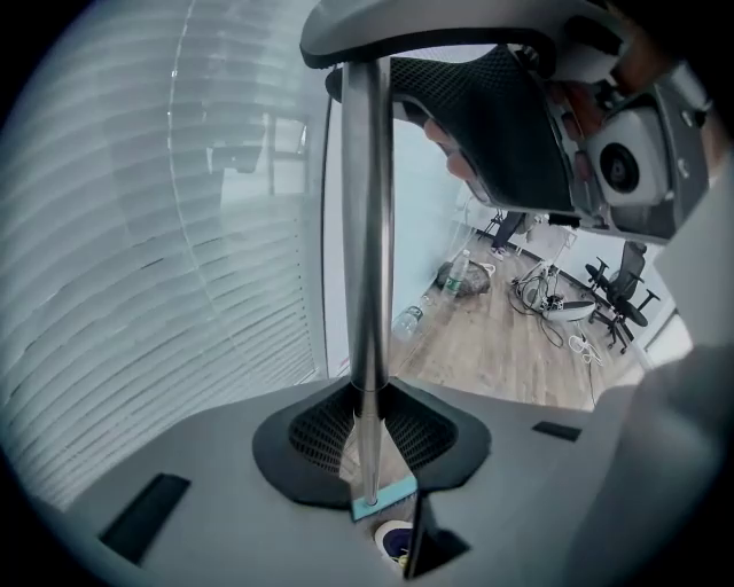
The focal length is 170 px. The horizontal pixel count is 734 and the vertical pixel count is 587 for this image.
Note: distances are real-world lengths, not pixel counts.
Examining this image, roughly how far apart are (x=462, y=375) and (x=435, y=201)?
676 mm

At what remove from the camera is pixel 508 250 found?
7.330 feet

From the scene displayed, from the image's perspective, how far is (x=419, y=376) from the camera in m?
0.59

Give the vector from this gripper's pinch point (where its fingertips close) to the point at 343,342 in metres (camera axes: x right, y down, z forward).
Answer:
(-0.072, 0.080, 0.343)

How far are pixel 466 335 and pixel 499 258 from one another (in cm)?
157.7

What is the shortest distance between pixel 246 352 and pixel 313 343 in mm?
155

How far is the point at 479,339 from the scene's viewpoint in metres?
0.76

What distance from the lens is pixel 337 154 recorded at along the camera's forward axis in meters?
0.18

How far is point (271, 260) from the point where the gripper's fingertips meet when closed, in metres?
0.18

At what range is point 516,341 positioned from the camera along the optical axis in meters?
0.77

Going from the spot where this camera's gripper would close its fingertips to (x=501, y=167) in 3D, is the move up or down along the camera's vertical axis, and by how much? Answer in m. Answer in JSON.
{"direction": "up", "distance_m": 0.109}

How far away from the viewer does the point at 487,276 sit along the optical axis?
0.91 meters

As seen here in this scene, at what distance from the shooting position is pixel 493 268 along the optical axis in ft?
3.12

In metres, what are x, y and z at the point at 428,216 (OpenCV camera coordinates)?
(0.217, -0.273, 0.566)

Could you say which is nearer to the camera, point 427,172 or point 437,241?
point 427,172

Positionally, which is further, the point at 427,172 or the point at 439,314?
the point at 439,314

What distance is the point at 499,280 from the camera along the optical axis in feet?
4.34

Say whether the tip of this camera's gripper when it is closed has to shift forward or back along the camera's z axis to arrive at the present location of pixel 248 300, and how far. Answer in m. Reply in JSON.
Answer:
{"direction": "forward", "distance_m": 0.084}

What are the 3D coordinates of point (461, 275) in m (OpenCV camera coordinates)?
(0.512, -0.093, 0.869)

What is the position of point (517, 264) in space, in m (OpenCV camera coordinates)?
(1.940, -0.370, 1.802)

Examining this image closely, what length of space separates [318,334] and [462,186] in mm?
990

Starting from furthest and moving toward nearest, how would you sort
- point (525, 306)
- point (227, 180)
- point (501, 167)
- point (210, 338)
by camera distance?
point (525, 306) > point (210, 338) > point (227, 180) > point (501, 167)

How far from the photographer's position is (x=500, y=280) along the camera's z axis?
1325 mm

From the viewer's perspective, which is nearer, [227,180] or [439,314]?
[227,180]

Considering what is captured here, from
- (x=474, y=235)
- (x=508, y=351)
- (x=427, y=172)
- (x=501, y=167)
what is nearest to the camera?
(x=501, y=167)

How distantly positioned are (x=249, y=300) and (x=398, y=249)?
1.338ft

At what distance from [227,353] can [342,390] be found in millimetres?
215
